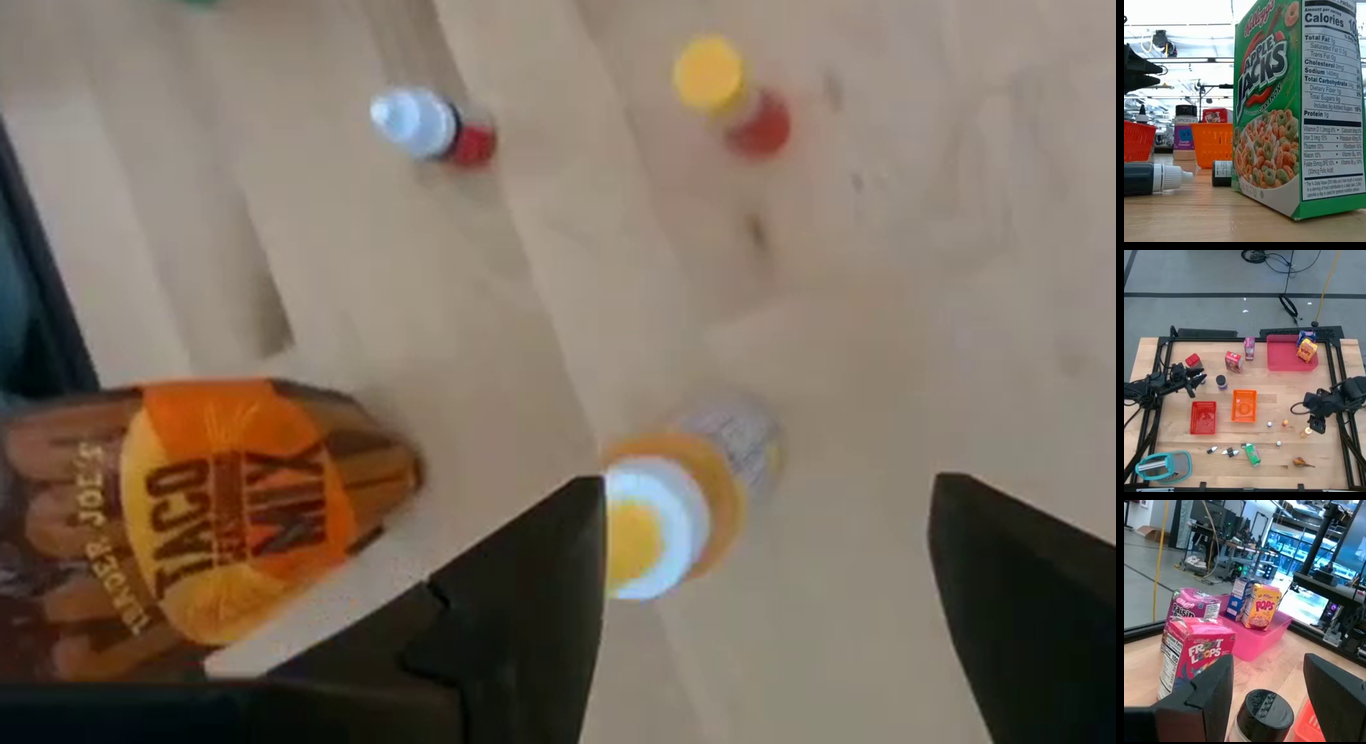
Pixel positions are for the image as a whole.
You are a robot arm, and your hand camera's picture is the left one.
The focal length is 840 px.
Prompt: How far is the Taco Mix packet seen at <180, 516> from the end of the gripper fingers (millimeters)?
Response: 185mm.

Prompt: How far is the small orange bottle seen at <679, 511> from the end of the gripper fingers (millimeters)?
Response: 58mm.

